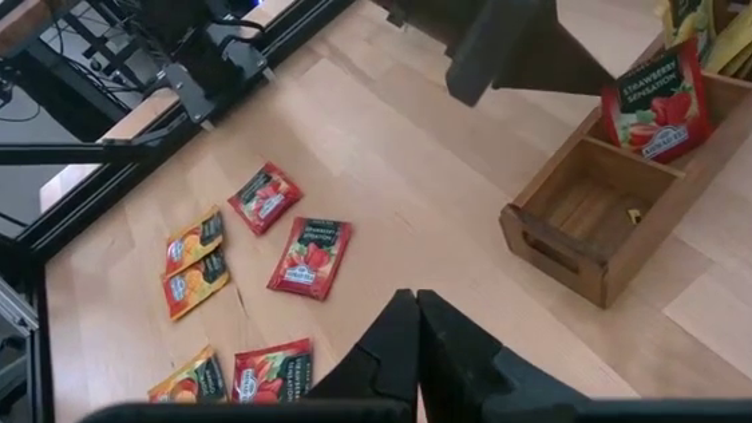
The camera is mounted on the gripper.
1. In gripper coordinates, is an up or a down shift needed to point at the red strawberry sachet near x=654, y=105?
The gripper should go up.
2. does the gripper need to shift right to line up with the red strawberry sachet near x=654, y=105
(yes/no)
yes
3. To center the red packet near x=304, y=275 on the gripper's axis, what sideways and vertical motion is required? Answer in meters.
It's 0.080 m to the left and 0.112 m down in the gripper's frame.
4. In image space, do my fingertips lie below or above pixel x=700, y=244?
The fingertips appear below pixel x=700, y=244 in the photo.
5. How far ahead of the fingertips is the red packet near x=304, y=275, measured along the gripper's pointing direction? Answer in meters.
0.258 m in the pointing direction.
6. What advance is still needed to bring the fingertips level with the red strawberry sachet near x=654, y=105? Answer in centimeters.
Looks like 19.4 cm.
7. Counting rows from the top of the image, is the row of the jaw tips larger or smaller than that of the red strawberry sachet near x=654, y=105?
The row number is larger for the jaw tips.
